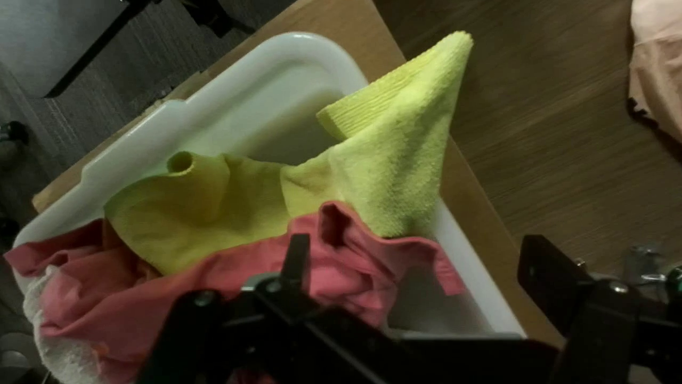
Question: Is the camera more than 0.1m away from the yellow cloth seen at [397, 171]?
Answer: Yes

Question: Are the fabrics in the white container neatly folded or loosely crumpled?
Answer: They are loosely crumpled.

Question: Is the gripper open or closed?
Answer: The gripper is open.

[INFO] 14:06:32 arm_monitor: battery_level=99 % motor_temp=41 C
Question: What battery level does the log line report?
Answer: 99 %

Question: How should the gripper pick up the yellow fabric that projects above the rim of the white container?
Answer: It should pinch the raised portion of the fabric and lift it slowly so that the other fabrics are not dragged along.

